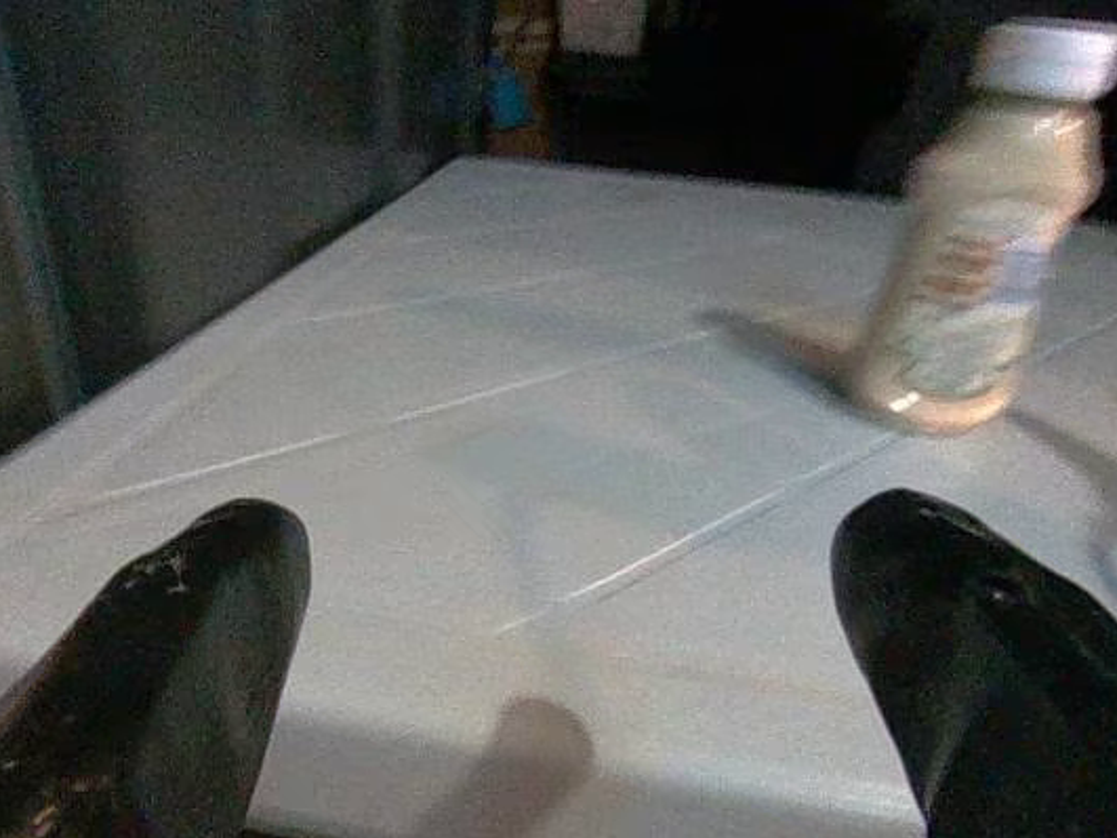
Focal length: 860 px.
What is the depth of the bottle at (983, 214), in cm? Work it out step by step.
Physical size ≈ 5.1 cm
Edges: (909, 184), (1057, 245)
Size in pixels = sqrt((1057 - 909)^2 + (245 - 184)^2) = 160 px
Distance from the camera = focal length * physical size / size in pixels = 860 * 5.1 / 160 = 27.4 cm
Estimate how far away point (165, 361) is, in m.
0.347
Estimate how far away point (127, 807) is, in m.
0.061
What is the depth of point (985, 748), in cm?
7.3
